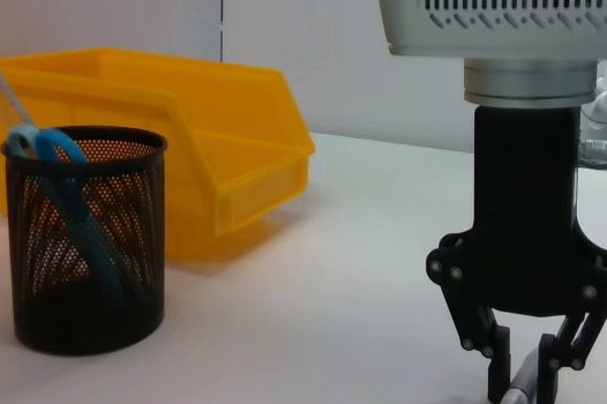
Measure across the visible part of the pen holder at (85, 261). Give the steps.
True size ≈ 12.9 cm
Edges: (84, 127), (84, 354)
Apparent size = 354 − 127 = 227 px
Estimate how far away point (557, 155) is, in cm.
27.4
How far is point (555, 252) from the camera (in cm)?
28.5
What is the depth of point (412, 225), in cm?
58.9
